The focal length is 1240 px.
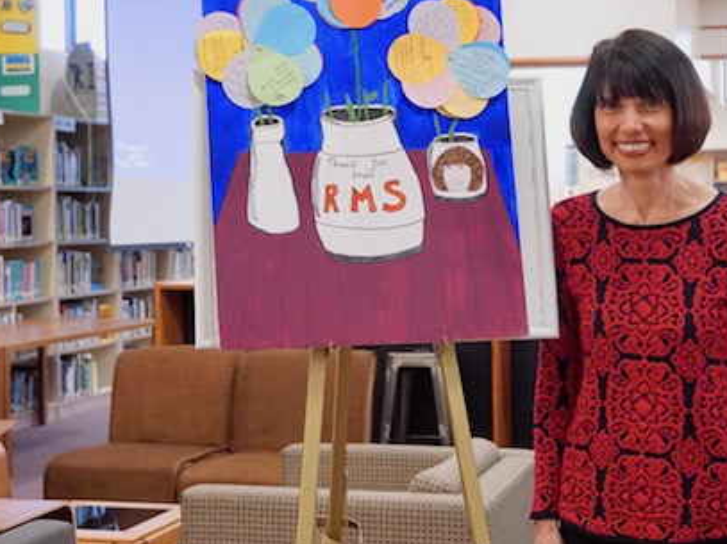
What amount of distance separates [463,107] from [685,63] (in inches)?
21.3

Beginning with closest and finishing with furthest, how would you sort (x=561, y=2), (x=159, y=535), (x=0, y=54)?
(x=159, y=535) → (x=0, y=54) → (x=561, y=2)

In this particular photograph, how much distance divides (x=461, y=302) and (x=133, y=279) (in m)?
7.83

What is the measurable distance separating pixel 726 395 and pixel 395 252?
2.21 ft

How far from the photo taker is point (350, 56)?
7.24ft

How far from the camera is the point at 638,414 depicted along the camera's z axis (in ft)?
5.64

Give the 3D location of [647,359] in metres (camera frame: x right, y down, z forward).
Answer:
(0.40, 0.12, 1.71)

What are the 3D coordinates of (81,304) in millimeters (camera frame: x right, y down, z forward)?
(-2062, 234, 9284)

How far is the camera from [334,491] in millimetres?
2289

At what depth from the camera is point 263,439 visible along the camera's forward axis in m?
4.96

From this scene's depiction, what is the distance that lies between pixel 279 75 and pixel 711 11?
39.1ft

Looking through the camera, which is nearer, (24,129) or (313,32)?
(313,32)

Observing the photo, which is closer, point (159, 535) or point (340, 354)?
point (340, 354)

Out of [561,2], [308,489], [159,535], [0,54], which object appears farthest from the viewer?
[561,2]

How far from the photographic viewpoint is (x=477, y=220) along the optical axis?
7.15 ft

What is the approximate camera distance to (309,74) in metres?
2.20

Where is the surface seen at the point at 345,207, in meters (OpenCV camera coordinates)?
(-0.03, -0.11, 2.18)

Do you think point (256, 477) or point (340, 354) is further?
point (256, 477)

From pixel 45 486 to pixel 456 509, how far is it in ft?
7.67

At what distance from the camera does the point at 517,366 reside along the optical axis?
600 centimetres

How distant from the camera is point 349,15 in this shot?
2202mm

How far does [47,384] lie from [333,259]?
22.4 feet

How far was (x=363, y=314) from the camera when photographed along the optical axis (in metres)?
2.14
